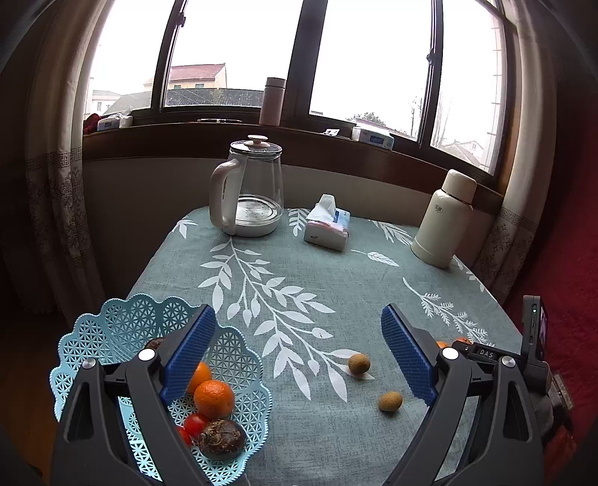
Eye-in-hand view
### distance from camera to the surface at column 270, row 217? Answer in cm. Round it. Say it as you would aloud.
Fifty-one centimetres

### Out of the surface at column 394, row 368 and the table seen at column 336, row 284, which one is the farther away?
The table seen at column 336, row 284

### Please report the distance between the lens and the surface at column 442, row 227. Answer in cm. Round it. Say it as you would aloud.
Forty-nine centimetres

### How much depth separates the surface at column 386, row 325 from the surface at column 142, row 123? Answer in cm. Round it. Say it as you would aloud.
Fifty-three centimetres

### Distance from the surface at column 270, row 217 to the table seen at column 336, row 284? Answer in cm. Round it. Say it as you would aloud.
Twenty-two centimetres

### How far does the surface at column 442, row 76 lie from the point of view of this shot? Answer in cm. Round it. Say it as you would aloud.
Sixty-four centimetres

